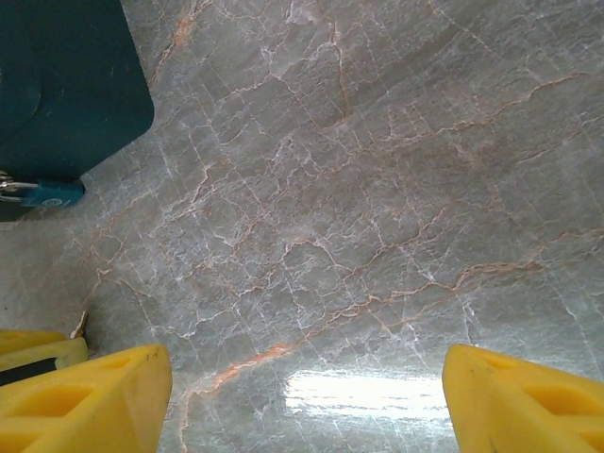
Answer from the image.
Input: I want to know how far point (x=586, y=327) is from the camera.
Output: Approx. 0.124 m.
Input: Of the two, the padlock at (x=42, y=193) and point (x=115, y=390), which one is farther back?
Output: The padlock at (x=42, y=193).
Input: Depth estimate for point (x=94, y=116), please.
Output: Approx. 0.173 m.
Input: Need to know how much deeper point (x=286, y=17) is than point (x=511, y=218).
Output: Approx. 0.031 m.
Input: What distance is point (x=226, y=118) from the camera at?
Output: Approx. 0.180 m.
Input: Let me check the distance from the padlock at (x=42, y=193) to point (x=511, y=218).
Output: Approx. 0.238 m.
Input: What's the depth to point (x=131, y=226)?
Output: Approx. 0.214 m.
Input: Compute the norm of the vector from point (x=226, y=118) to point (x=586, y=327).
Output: Approx. 0.169 m.
